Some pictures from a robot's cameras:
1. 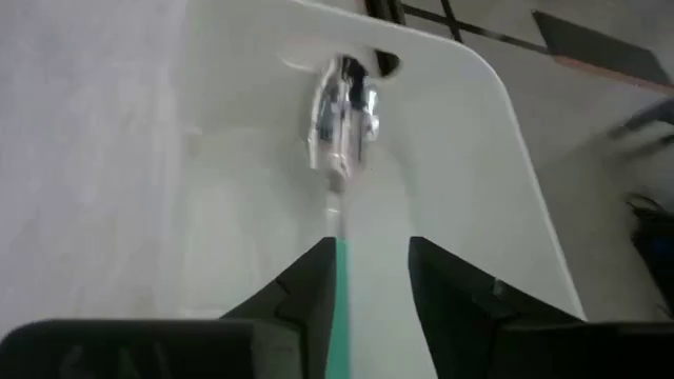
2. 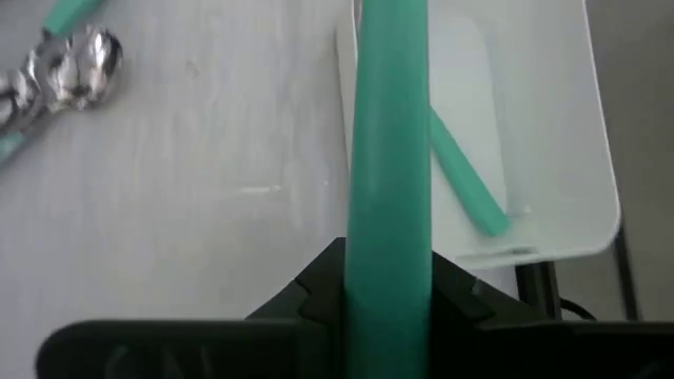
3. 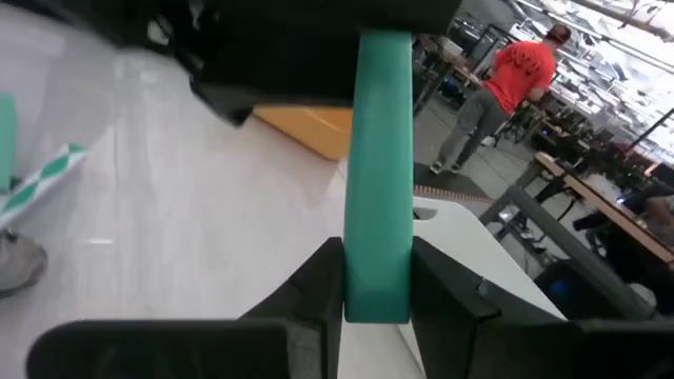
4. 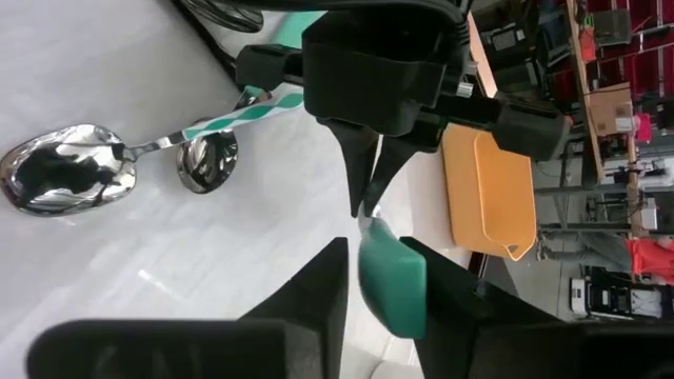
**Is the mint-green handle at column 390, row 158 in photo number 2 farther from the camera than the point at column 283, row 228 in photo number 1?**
No.

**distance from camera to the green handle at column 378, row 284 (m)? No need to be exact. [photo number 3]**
0.1

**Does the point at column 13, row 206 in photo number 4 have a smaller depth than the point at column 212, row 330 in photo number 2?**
No.

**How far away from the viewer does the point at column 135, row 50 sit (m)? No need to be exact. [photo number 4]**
0.2

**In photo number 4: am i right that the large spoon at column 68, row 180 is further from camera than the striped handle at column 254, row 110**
No.

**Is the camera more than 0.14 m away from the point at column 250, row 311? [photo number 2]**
Yes.

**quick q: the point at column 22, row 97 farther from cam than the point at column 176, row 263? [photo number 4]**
No.

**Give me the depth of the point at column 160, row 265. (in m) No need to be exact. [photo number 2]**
0.2

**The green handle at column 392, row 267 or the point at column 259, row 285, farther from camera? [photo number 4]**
point at column 259, row 285

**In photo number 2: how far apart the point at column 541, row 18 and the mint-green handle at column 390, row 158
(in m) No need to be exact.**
0.2

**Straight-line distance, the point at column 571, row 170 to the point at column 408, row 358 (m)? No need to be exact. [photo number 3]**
2.6

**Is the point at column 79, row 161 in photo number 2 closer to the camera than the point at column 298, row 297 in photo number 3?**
No.

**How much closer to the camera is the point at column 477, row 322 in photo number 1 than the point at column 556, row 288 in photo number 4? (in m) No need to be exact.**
3.9

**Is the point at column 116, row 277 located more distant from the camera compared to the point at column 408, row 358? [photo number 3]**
No.

